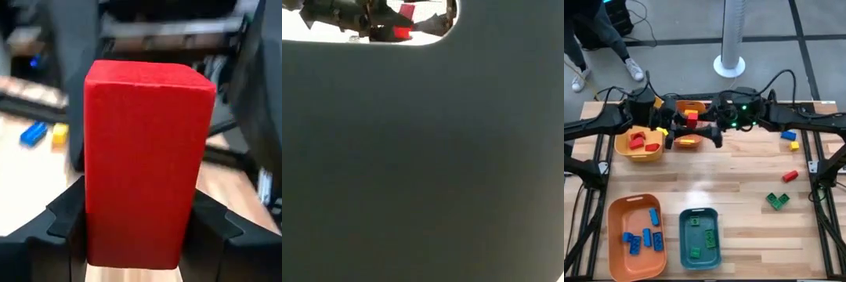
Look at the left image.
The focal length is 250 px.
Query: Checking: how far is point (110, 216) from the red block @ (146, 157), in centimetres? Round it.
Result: Just about 2 cm.
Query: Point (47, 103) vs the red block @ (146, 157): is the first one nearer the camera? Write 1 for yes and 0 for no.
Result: 0
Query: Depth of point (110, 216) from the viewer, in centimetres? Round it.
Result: Its depth is about 7 cm.
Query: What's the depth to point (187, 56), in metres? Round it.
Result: Roughly 0.14 m.
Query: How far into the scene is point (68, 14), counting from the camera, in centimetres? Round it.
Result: About 11 cm from the camera.
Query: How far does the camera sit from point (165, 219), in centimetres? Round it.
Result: Estimated at 8 cm.
